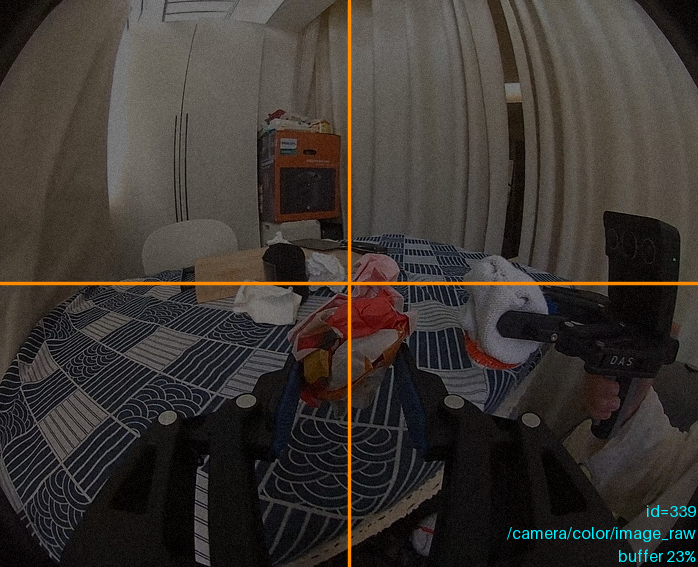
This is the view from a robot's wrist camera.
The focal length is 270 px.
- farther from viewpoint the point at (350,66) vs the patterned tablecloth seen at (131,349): the point at (350,66)
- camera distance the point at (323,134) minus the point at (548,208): 694 millimetres
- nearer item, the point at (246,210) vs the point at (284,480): the point at (284,480)
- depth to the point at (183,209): 1242 millimetres
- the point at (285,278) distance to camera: 325 millimetres
